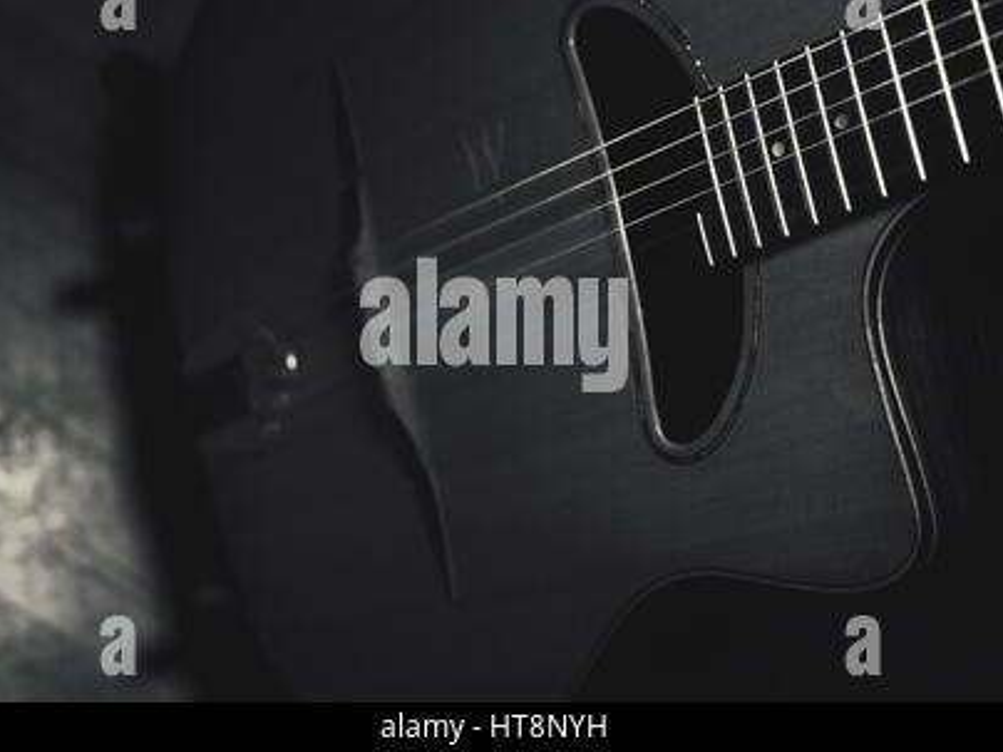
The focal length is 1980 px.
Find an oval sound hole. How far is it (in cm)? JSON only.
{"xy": [664, 237], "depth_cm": 66.0}
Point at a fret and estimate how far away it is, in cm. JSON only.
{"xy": [944, 83], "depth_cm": 58.1}
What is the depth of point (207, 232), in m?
0.815
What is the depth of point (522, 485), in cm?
70.7
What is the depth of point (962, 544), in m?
0.626
